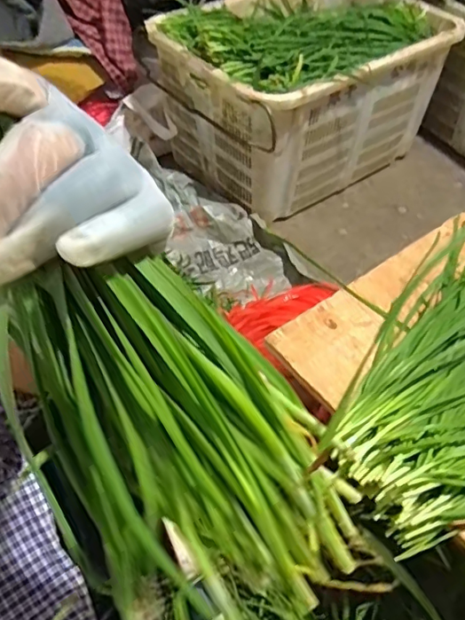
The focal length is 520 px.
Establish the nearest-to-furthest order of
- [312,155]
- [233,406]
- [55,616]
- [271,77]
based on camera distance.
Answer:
[233,406], [55,616], [271,77], [312,155]

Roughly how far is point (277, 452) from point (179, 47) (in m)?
1.151

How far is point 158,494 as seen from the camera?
23.2cm

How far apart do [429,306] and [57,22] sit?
111.4 centimetres

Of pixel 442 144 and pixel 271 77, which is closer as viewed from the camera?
pixel 271 77

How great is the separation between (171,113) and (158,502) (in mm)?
1247

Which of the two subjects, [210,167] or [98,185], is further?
[210,167]

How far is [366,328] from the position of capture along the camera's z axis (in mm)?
629

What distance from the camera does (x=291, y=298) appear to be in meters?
0.699

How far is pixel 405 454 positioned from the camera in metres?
0.481

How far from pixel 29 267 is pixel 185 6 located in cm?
129.1

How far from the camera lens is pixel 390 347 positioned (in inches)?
23.69

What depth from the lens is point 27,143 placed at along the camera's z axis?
0.650 ft

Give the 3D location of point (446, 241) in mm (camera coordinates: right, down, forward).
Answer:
(301, -96, 735)

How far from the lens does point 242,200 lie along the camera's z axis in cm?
126.3

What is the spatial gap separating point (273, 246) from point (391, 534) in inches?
32.30

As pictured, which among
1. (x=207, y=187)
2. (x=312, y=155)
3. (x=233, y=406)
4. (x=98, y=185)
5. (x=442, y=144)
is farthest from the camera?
(x=442, y=144)

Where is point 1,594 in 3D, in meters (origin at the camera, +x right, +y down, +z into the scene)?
(-0.180, 0.222, 0.404)

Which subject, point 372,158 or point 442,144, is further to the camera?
point 442,144

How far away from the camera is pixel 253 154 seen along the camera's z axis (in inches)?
44.83

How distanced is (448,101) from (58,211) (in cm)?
155.3

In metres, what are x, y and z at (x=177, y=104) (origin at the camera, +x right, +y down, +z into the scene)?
(-0.134, -0.498, 1.295)

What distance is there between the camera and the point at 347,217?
136.4cm
